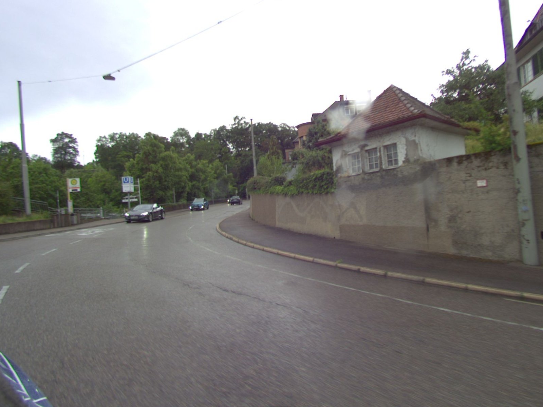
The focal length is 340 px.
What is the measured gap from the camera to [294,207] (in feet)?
52.1

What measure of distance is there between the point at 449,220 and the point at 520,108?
11.2 ft

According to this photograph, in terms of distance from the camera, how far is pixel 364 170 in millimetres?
12101

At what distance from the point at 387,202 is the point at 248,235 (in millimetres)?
6700

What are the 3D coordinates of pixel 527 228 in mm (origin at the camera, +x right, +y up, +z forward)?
(6499, -611, 8411)

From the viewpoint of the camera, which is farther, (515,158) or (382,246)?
(382,246)

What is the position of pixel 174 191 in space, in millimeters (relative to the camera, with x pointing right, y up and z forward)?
(-13183, 1570, 46517)

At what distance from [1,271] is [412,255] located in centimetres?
1084

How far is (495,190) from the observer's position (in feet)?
30.3

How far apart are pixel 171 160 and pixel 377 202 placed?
36.7 meters

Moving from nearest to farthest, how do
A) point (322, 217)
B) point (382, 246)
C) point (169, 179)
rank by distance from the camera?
point (382, 246), point (322, 217), point (169, 179)

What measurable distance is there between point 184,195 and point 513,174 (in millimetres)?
50468

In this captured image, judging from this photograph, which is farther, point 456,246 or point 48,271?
point 456,246

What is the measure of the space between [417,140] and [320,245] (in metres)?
4.72

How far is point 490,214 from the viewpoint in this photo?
9328 millimetres

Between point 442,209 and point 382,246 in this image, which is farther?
point 382,246

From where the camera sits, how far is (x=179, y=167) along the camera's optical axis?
176 ft

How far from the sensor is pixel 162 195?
140 ft

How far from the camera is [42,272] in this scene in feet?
27.2

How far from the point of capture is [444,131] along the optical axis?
1158 cm

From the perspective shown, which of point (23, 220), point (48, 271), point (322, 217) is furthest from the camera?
point (23, 220)

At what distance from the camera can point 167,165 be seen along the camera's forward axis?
4410cm

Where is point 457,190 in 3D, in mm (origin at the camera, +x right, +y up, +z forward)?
(5532, 380, 9912)
